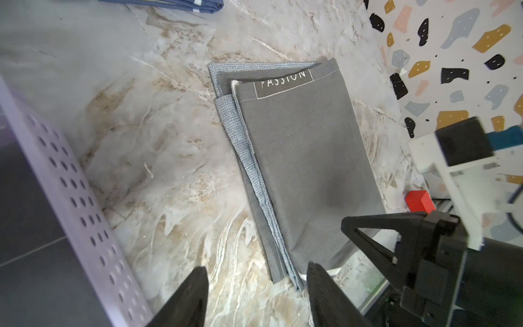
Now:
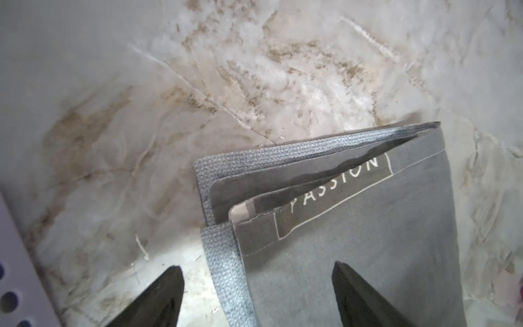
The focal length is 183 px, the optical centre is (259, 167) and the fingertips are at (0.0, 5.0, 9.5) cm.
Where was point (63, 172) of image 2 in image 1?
[98, 126]
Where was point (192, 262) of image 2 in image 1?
[181, 178]
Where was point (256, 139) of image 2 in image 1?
[211, 106]
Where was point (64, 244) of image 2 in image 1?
[101, 168]
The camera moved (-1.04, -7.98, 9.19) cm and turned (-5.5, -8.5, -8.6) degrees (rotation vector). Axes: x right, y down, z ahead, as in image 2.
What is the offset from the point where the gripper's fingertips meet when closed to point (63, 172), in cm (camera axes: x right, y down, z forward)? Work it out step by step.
In image 1: (98, 126)
Lens distortion: small
Corrected for the turn = (98, 126) rotated by (5.5, 8.5, 8.6) degrees = (145, 92)
Parallax in x = 145 - 63 = 82 px
Pixels from centre = 145 - 259 = -114 px
Depth = (focal length * move right - pixels from centre * move ahead) / parallax = (183 * (-1.04) - (-114) * 9.19) / 82 = (-190.32 - (-1047.66)) / 82 = 857.34 / 82 = 10.5 cm
Right of the camera = (x - centre x) * depth / focal length = (63 - 259) * 10.5 / 183 = -11.2 cm
Down from the camera = (y - centre y) * depth / focal length = (172 - 167) * 10.5 / 183 = 0.3 cm
Offset = (right, down, depth) - fingertips = (-11.2, 0.3, 10.5) - (0.0, 5.0, 9.5) = (-11.2, -4.7, 1.0) cm
If I closed now, would that point be between the fingertips? no
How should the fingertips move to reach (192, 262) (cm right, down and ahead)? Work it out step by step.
In image 1: (181, 178)
Lens distortion: small
Corrected for the turn = (181, 178) rotated by (5.5, 8.5, 8.6) degrees = (212, 151)
Parallax in y = 151 - 262 = -111 px
Pixels from centre = 151 - 167 = -16 px
Depth = (focal length * move down - pixels from centre * move ahead) / parallax = (183 * (-7.98) - (-16) * 9.19) / (-111) = (-1460.34 - (-147.04)) / (-111) = -1313.3 / (-111) = 11.8 cm
Right of the camera: about -4.3 cm
Down from the camera: about 5.7 cm
Offset = (right, down, depth) - fingertips = (-4.3, 5.7, 11.8) - (0.0, 5.0, 9.5) = (-4.3, 0.7, 2.3) cm
If I closed now, would that point be between the fingertips? no
